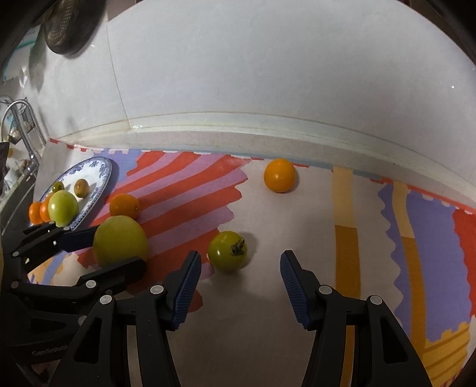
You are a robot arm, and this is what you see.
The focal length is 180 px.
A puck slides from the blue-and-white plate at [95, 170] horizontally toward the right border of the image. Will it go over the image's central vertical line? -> yes
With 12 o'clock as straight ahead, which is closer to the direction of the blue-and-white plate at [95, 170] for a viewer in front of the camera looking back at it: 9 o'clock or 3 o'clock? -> 3 o'clock
